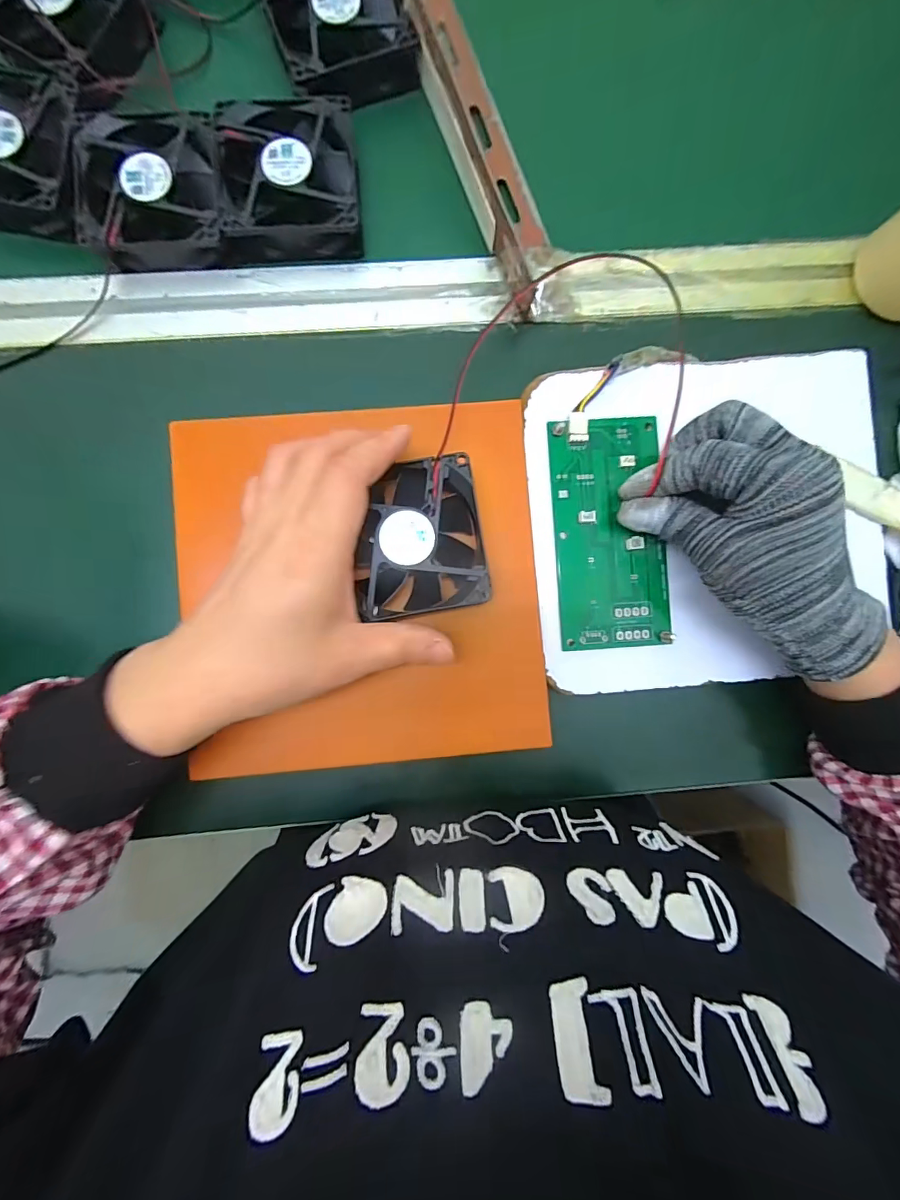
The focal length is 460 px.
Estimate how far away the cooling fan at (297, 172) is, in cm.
28.0
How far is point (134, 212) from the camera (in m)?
0.26
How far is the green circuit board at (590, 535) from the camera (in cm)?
27.1
